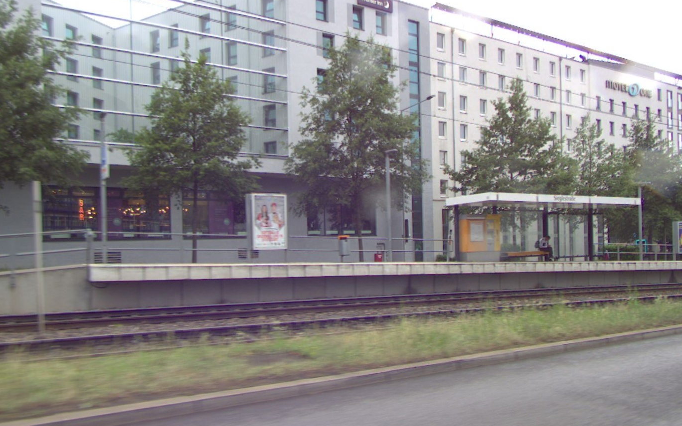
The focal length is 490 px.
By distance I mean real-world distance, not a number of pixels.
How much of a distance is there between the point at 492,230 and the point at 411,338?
17.0m

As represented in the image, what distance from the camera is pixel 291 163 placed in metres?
32.0

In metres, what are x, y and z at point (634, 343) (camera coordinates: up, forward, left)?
(-1.98, 8.10, -4.56)

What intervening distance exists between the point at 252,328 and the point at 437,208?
39597 mm

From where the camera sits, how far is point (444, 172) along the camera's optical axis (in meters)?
48.3

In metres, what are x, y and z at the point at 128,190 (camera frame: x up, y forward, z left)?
(1.31, 27.44, 12.31)

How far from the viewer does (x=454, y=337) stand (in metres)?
7.07

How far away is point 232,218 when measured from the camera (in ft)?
124

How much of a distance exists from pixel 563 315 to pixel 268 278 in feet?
27.4

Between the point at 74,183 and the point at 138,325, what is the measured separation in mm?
25907

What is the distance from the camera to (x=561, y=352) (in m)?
7.23

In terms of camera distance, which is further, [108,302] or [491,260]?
[491,260]

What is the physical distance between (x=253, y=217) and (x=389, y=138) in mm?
16517

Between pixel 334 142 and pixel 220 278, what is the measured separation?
27.8 m

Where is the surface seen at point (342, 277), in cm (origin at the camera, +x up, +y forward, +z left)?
(-209, 1654, -1)

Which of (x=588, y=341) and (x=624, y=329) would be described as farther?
(x=624, y=329)

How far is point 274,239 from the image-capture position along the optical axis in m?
17.0

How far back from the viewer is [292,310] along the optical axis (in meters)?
12.0

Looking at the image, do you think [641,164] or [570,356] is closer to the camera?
[570,356]

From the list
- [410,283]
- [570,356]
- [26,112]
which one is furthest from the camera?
[26,112]

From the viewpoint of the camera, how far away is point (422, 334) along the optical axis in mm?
6984

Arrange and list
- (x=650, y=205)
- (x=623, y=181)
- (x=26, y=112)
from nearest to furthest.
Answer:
(x=26, y=112) → (x=623, y=181) → (x=650, y=205)

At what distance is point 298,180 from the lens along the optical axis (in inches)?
1384
